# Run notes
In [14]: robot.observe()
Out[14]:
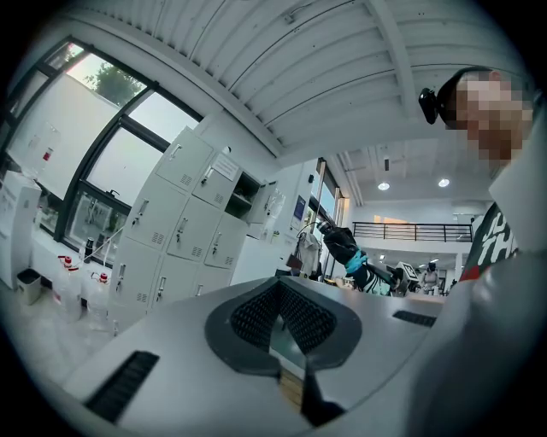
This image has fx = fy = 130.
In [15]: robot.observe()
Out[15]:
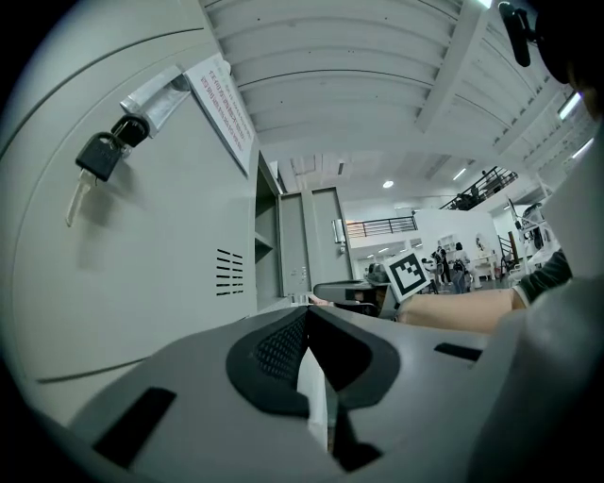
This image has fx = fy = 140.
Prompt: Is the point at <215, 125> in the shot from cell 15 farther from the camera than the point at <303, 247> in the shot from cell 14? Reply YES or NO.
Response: NO.

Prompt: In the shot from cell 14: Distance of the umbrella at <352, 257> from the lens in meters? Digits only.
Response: 0.32

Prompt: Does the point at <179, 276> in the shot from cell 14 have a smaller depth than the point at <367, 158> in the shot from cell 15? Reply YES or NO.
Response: YES.

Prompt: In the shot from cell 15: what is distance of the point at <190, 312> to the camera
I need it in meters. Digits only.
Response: 0.11

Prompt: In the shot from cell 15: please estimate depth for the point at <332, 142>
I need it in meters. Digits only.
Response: 1.22

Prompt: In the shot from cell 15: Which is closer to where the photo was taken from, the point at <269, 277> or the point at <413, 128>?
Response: point at <269, 277>

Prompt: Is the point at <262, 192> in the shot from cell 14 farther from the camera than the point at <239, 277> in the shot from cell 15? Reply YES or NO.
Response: YES.

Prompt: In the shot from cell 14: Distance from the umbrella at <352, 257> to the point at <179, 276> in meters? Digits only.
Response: 1.07

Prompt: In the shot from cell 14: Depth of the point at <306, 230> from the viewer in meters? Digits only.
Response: 3.19

